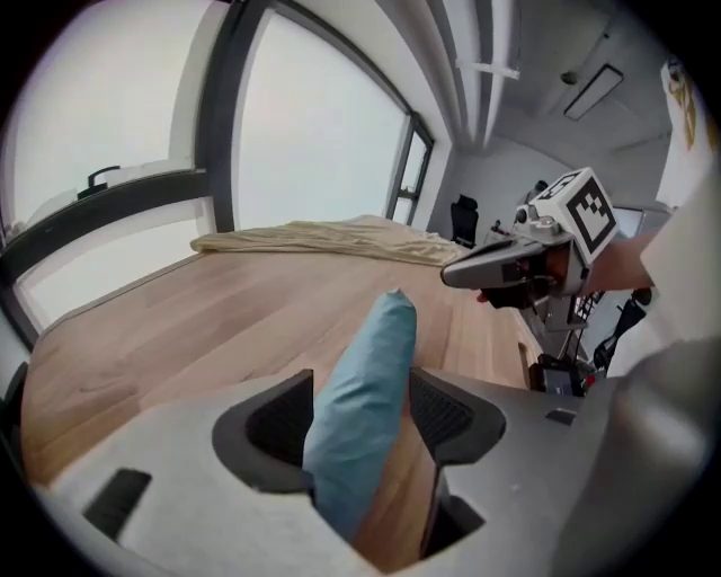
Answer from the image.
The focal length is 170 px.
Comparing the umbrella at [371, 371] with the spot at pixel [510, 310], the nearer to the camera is the umbrella at [371, 371].
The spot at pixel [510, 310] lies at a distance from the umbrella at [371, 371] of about 41.3 cm.
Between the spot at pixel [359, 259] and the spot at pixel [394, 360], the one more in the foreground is the spot at pixel [394, 360].
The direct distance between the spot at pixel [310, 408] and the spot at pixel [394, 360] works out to 7.9 cm.
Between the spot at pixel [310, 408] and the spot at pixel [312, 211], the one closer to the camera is the spot at pixel [310, 408].
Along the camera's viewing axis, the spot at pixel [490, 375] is 18.7 cm out.
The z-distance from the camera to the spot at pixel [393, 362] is 13.4 cm.
